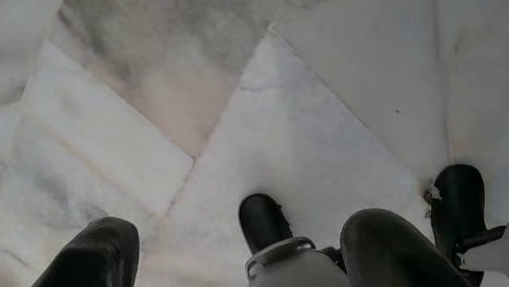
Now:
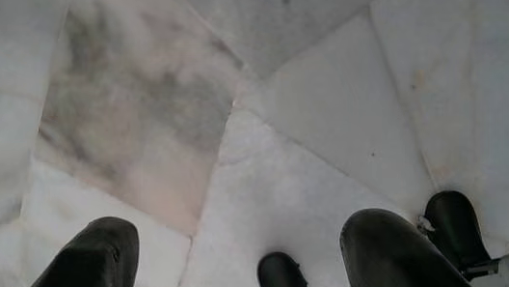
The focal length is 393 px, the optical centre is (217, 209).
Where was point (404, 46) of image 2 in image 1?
[457, 6]
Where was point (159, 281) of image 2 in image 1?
[152, 196]
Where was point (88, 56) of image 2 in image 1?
out of view
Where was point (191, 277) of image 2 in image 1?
[186, 199]
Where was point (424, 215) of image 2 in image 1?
[434, 184]
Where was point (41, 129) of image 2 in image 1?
[62, 11]
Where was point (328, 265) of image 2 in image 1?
[326, 214]
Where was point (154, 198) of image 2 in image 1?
[166, 110]
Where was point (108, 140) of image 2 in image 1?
[130, 38]
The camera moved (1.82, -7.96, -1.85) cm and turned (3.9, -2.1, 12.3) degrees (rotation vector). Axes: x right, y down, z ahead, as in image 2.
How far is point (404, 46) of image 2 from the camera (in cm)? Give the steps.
Match in image 1: (457, 6)
Lens distortion: small
Corrected for the turn = (457, 6) rotated by (-3.9, 2.1, -12.3) degrees = (422, -12)
Parallax in y = -12 - 46 = -58 px
Pixels from centre = -12 - 209 = -221 px
Depth = (focal length * move down - pixels from centre * move ahead) / parallax = (393 * (-7.96) - (-221) * (-1.85)) / (-58) = (-3128.28 - 408.85) / (-58) = -3537.13 / (-58) = 61.0 cm
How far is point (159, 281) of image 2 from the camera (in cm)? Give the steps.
Match in image 1: (152, 196)
Lens distortion: small
Corrected for the turn = (152, 196) rotated by (-3.9, 2.1, -12.3) degrees = (168, 235)
Parallax in y = 235 - 281 = -46 px
Pixels from centre = 235 - 209 = 26 px
Depth = (focal length * move down - pixels from centre * move ahead) / parallax = (393 * (-7.96) - 26 * (-1.85)) / (-46) = (-3128.28 - (-48.1)) / (-46) = -3080.18 / (-46) = 67.0 cm
